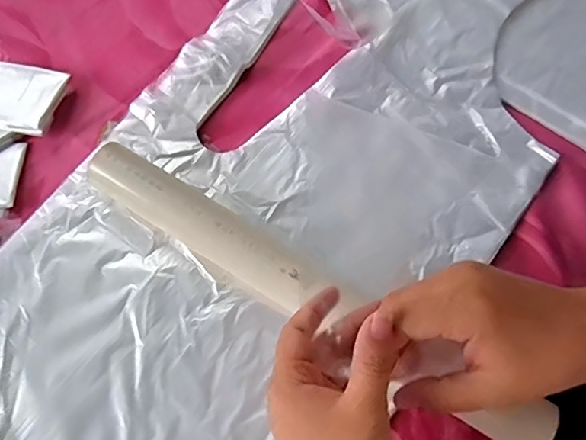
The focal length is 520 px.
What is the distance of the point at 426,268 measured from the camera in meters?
0.389

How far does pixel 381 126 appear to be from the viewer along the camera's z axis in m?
0.426

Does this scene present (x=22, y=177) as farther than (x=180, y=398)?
Yes

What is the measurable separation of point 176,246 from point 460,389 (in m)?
0.224

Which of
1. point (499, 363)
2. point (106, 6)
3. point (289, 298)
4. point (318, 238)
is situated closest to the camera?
point (499, 363)

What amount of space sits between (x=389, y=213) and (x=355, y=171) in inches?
1.69

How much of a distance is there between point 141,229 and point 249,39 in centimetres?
18.5

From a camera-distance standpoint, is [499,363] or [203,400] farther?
[203,400]

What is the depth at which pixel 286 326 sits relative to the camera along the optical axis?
11.86 inches

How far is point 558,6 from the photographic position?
0.460m

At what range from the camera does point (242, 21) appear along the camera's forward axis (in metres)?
0.441

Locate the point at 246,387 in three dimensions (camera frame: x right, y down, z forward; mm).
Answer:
(-33, 117, 366)

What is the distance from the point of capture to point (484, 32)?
450mm

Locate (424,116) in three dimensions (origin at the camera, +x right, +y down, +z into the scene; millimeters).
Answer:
(109, -86, 435)

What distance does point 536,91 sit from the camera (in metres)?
0.438

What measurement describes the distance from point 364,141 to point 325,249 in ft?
0.314

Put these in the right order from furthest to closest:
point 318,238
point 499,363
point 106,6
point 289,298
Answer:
point 106,6
point 318,238
point 289,298
point 499,363

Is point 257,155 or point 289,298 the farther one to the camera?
point 257,155

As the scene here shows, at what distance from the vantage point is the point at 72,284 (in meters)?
0.388

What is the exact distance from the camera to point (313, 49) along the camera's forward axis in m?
0.464

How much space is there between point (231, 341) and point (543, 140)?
292 millimetres

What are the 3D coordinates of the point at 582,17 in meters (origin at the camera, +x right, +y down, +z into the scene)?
(0.250, -0.175, 0.456)

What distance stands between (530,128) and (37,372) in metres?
0.424
